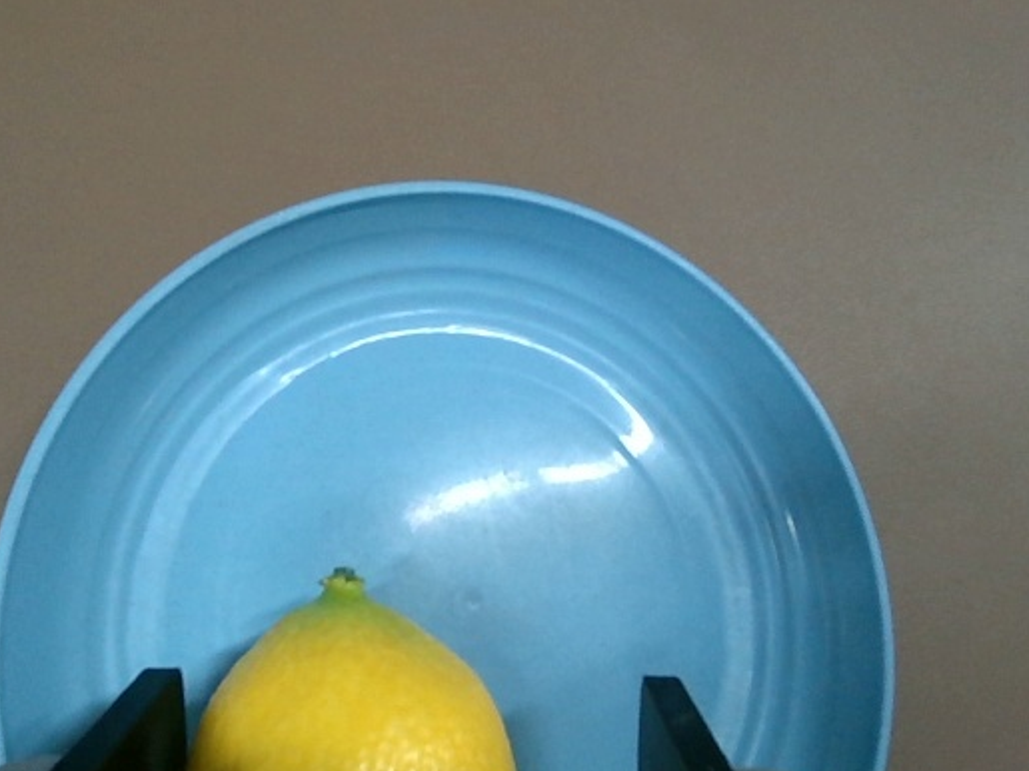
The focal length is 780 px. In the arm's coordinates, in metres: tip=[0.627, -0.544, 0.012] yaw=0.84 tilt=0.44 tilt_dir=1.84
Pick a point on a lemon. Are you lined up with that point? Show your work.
Lemon: pixel (354, 758)
Going straight down, the gripper lands at: (413, 712)
Gap right in the picture ≈ -0.017 m
Gap up in the picture ≈ -0.003 m
Picture right, in the arm's axes = (cos(yaw), sin(yaw)) = (cos(0.84), sin(0.84)) = (0.667, 0.745)
Picture up, in the arm's axes = (-sin(yaw), cos(yaw)) = (-0.745, 0.667)
Move = gap right × picture right + gap up × picture up = -0.017 × (0.667, 0.745) + (-0.003) × (-0.745, 0.667) = (-0.009, -0.015) m
Target = tip + move = (0.627, -0.544) + (-0.009, -0.015) = (0.618, -0.559) m
Length of the move = √((-0.009)² + (-0.015)²) = 0.017 m
Lined up (within 0.02 m)? 0.017 < 0.02, so yes
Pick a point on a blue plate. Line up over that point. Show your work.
Blue plate: pixel (616, 374)
Going straight down, the gripper lands at: (413, 712)
Gap right in the picture ≈ 0.053 m
Gap up in the picture ≈ 0.080 m
Picture right, in the arm's axes = (cos(yaw), sin(yaw)) = (cos(0.84), sin(0.84)) = (0.667, 0.745)
Picture up, in the arm's axes = (-sin(yaw), cos(yaw)) = (-0.745, 0.667)
Move = gap right × picture right + gap up × picture up = 0.053 × (0.667, 0.745) + 0.080 × (-0.745, 0.667) = (-0.024, 0.093) m
Target = tip + move = (0.627, -0.544) + (-0.024, 0.093) = (0.603, -0.451) m
Length of the move = √((-0.024)² + 0.093²) = 0.096 m
Already lined up (within 0.02 m)? 0.096 ≥ 0.02, so no
